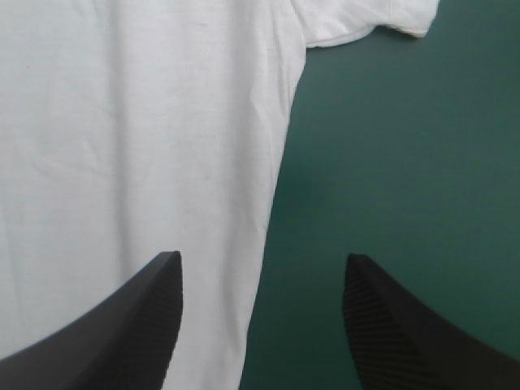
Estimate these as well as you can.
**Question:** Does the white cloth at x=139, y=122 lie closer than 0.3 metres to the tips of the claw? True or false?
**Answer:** true

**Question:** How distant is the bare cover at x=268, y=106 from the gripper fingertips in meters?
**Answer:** 0.111 metres

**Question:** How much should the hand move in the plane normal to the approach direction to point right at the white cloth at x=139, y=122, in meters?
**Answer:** left by 0.063 metres, up by 0.026 metres

